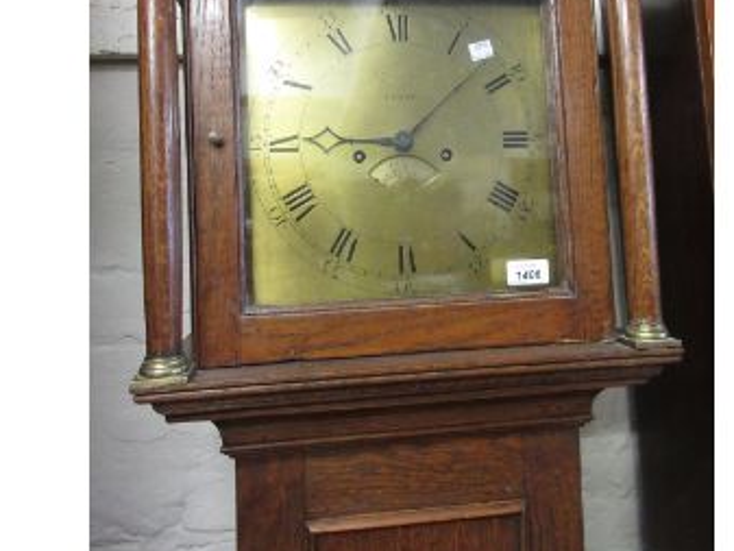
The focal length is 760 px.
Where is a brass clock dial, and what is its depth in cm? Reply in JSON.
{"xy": [395, 140], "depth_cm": 74.5}
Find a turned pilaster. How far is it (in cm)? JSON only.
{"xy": [160, 142], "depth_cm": 66.5}
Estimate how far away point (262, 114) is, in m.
0.72
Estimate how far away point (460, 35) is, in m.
0.76
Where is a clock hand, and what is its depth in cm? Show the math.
Position in the image: (345, 140)
Opposite edges: (303, 138), (395, 142)
Size in the image = √((395 − 303)² + (142 − 138)²) = 92 px
True size ≈ 8.8 cm
Distance = focal length × true size / size in the image = 760 × 8.8 / 92 = 72.7 cm
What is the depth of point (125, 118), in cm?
95.9
